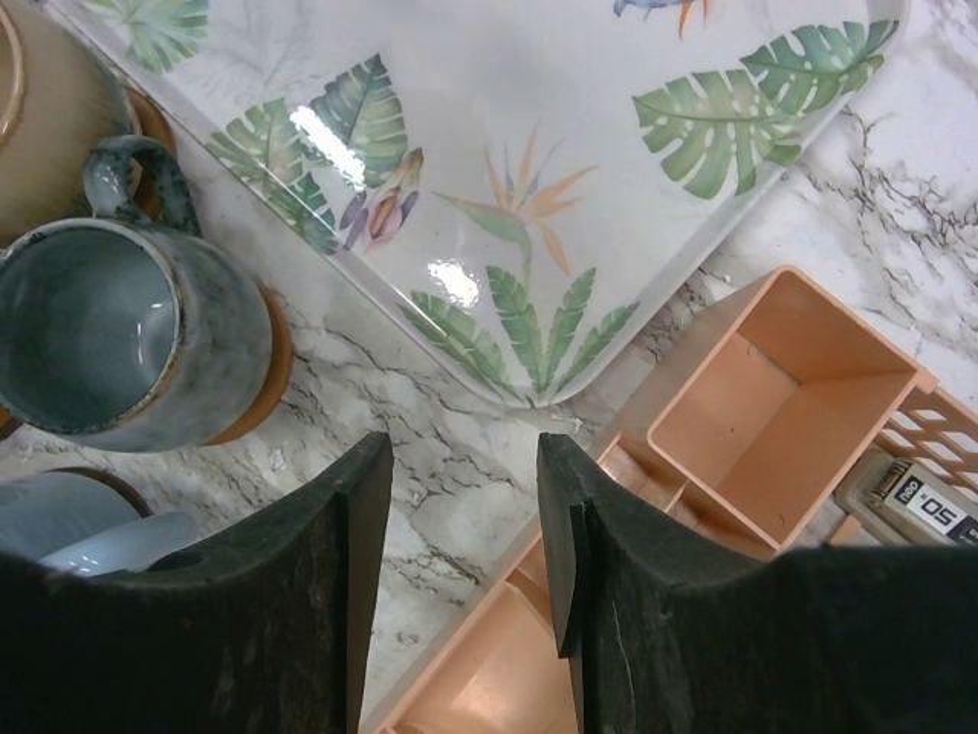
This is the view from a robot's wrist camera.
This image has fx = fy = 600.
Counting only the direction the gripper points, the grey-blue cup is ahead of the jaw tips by 12.2cm.
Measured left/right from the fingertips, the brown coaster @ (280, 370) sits 9.5cm to the left.
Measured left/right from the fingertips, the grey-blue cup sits 16.4cm to the left.
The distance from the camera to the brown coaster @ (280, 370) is 29.4cm.
